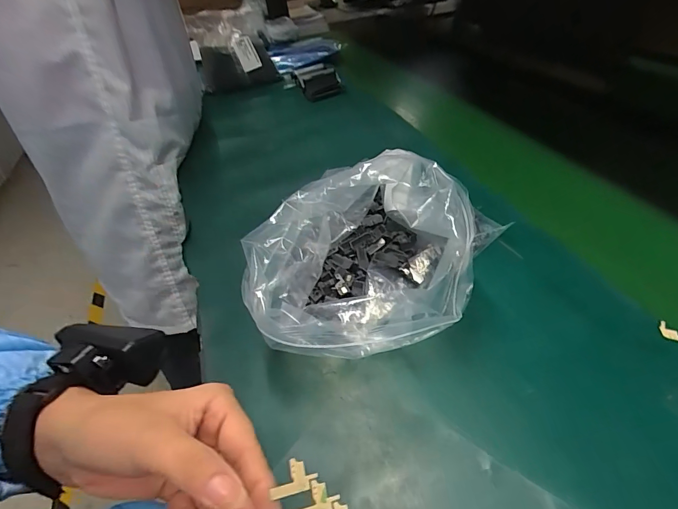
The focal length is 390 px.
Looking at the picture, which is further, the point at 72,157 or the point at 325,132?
the point at 325,132

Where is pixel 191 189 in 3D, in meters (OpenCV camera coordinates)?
(-0.200, -0.089, 0.550)

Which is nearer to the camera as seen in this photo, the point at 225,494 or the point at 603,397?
the point at 225,494

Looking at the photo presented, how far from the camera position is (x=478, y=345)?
28.8cm

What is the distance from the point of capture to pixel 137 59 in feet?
1.579

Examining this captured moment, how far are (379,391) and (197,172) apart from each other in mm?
442

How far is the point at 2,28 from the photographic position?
0.428 metres

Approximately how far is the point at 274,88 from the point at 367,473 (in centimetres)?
72.7

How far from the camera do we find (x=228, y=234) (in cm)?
47.4

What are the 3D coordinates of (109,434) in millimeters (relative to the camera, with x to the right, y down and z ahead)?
(-109, 86, 195)

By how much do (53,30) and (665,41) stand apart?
0.914m

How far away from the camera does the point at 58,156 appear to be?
1.664 ft

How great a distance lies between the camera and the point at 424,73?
84.4 cm

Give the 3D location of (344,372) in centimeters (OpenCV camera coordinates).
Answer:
(0.6, 8.9, 29.2)

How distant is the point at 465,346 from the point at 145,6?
530 millimetres

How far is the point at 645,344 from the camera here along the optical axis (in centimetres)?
26.6

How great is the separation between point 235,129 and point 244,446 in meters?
0.569

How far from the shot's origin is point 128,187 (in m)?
0.525

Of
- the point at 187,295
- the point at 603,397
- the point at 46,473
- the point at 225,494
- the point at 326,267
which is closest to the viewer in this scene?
the point at 225,494

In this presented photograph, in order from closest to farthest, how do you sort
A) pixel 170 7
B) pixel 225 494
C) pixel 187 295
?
1. pixel 225 494
2. pixel 170 7
3. pixel 187 295

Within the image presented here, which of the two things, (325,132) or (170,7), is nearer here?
(170,7)

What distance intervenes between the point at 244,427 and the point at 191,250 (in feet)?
0.884

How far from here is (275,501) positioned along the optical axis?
0.207 meters
